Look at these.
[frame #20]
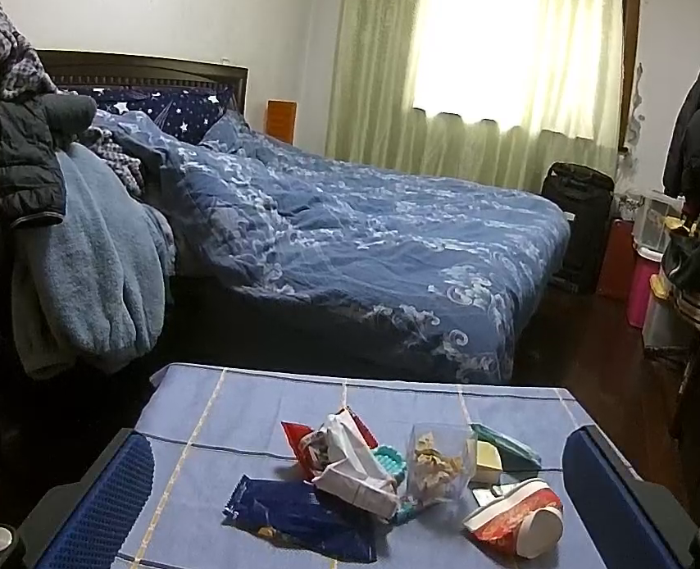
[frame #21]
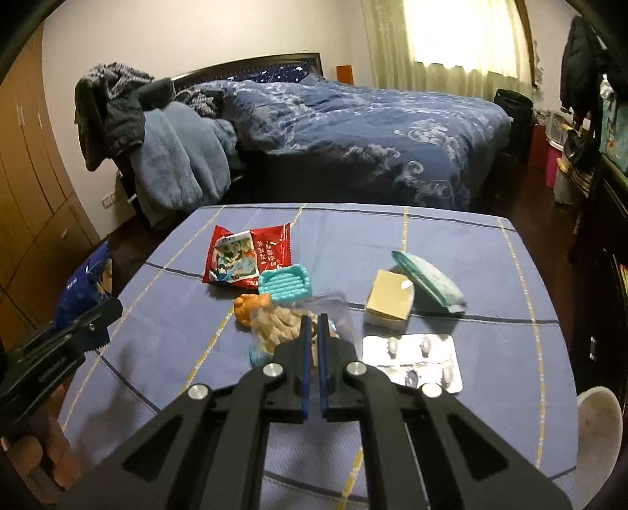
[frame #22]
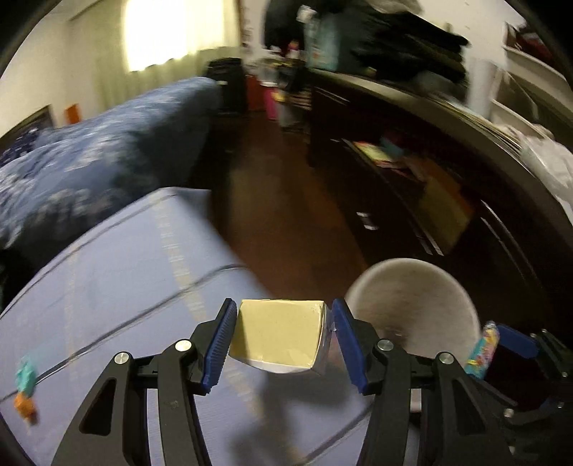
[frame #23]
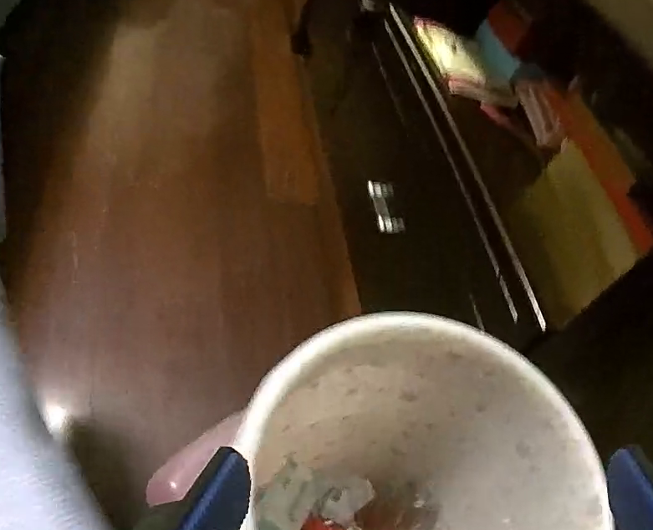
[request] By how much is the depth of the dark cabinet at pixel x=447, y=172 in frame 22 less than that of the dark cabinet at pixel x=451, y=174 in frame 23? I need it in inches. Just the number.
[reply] 7.0
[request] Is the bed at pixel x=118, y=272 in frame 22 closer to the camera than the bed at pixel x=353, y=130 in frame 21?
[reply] yes
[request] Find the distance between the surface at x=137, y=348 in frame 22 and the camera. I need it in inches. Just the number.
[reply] 5.4
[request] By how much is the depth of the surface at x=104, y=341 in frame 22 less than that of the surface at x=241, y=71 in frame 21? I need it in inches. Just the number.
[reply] 59.2
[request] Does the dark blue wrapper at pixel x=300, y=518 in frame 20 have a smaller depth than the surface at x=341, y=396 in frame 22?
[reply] no
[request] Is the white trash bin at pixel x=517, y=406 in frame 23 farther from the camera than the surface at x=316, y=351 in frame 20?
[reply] no
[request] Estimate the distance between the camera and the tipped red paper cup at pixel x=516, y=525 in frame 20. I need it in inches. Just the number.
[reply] 15.0
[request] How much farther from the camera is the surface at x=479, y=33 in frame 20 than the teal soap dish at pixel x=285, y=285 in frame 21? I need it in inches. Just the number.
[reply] 109.3
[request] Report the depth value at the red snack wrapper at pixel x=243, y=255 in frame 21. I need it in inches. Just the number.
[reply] 10.2
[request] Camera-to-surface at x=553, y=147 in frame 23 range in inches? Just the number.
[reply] 23.5
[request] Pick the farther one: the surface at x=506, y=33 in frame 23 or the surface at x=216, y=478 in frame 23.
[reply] surface at x=506, y=33 in frame 23
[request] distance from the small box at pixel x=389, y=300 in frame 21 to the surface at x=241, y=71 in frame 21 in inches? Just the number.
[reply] 94.8
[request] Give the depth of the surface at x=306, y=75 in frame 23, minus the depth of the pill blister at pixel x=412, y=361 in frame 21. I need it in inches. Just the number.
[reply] 40.5
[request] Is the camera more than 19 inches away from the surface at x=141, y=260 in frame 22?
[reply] no
